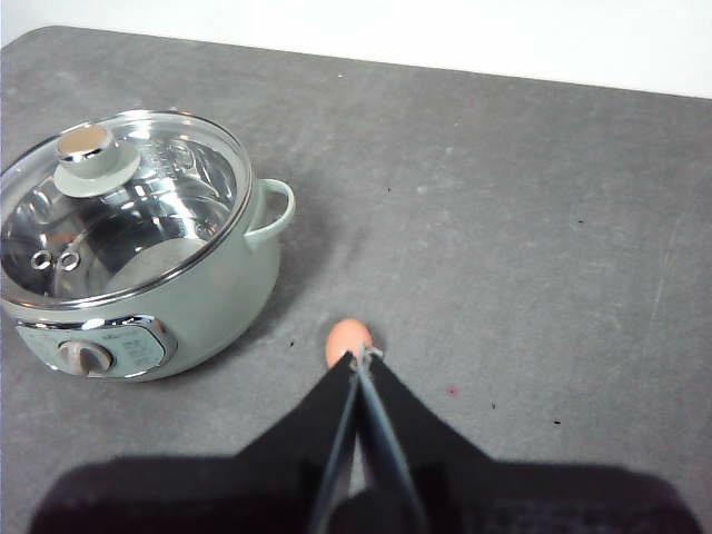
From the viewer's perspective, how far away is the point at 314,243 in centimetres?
57.0

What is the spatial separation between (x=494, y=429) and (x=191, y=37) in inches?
32.36

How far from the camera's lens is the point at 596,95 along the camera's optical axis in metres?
0.708

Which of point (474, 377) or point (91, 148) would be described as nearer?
point (91, 148)

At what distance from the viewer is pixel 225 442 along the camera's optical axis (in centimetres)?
43.2

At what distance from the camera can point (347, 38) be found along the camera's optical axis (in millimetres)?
790

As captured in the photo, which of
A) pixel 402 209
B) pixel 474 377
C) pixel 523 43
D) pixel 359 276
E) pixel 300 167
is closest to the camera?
pixel 474 377

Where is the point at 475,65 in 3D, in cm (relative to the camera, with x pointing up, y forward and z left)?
(30.1, 75.6, -16.6)

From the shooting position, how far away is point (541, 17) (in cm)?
67.2

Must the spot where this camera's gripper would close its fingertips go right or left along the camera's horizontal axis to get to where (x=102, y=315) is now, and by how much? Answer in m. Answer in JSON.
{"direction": "left", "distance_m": 0.194}

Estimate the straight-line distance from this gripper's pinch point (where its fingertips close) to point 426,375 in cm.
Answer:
33.8

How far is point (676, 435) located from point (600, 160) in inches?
13.54

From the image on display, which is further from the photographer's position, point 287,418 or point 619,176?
point 619,176

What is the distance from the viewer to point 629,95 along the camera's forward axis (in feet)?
2.306

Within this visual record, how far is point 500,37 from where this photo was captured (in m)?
0.711

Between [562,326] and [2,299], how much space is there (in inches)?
18.75

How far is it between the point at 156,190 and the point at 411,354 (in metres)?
0.303

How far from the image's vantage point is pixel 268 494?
53 mm

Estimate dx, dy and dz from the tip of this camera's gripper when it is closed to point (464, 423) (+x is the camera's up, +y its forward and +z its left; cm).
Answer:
(-10.9, 29.4, -8.5)

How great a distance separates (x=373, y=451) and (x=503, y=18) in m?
0.720

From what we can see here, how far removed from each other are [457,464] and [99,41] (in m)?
1.063

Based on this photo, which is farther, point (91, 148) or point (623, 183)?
point (623, 183)

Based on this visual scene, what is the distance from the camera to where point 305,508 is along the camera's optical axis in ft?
0.204

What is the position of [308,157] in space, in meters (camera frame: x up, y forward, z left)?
(0.144, 0.665, 0.075)

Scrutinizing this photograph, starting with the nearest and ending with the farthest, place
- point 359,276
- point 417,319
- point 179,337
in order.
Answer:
point 179,337
point 417,319
point 359,276

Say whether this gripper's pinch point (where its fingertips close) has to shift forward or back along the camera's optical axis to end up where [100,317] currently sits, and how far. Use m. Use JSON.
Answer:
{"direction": "forward", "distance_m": 0.240}

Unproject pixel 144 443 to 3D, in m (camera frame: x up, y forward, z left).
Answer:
(-0.154, 0.435, 0.191)
